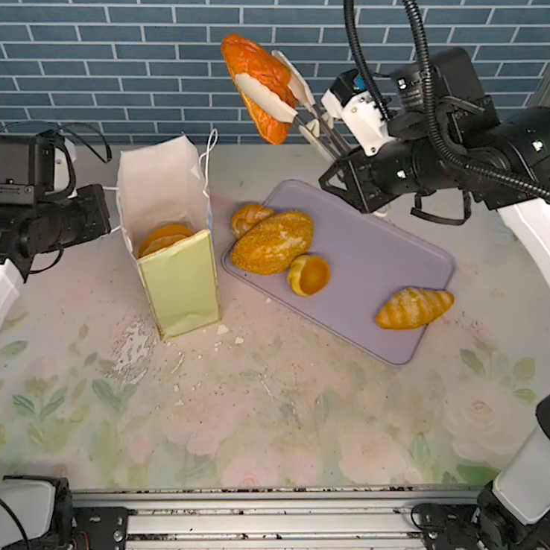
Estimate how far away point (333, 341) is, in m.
0.946
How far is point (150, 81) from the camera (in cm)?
115.2
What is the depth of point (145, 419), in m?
0.859
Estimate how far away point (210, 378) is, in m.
0.907
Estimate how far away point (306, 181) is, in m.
1.190
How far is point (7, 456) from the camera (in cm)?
82.7
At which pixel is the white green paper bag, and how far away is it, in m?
(164, 183), 0.932 m
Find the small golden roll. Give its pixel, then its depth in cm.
(244, 219), 104.3 cm
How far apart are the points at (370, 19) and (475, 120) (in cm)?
61.5
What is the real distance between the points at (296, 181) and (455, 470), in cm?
60.7
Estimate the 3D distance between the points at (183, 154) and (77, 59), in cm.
37.2
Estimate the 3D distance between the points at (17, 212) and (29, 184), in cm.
5.5
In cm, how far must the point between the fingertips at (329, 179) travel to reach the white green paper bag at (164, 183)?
34.4
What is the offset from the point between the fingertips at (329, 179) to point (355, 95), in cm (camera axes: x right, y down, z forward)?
1.0, -8.6, -10.3
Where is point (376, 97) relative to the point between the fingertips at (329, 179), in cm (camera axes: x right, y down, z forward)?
3.1, -8.3, -10.9
